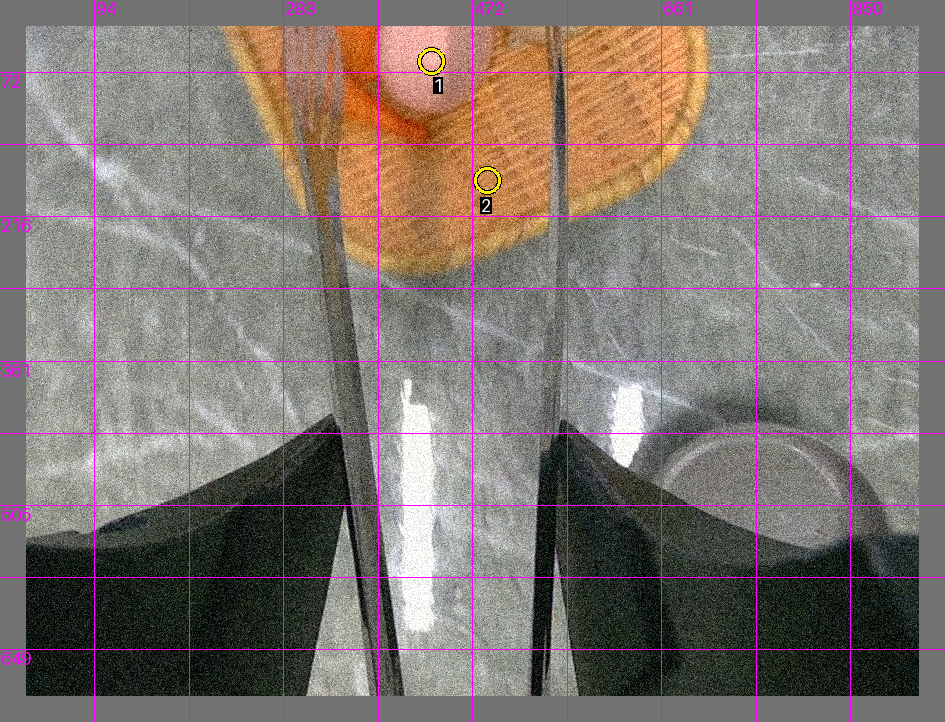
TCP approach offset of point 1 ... 15.9 cm
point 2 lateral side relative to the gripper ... Right
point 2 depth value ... 25.8 cm
